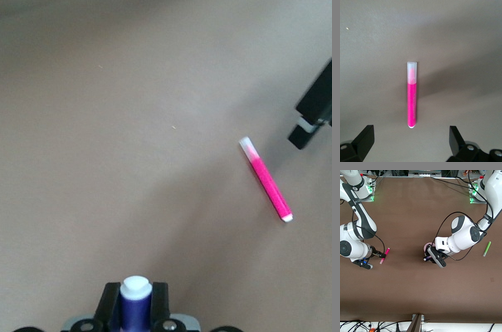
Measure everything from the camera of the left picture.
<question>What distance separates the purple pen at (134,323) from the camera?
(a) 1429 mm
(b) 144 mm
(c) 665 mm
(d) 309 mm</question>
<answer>(b) 144 mm</answer>
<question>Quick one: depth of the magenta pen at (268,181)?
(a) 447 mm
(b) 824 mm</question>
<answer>(a) 447 mm</answer>
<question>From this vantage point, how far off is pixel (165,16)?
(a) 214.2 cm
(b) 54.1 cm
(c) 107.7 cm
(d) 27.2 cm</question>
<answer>(b) 54.1 cm</answer>
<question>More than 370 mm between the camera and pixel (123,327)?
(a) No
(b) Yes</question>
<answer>(a) No</answer>
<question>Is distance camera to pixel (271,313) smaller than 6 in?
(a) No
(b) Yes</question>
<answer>(a) No</answer>
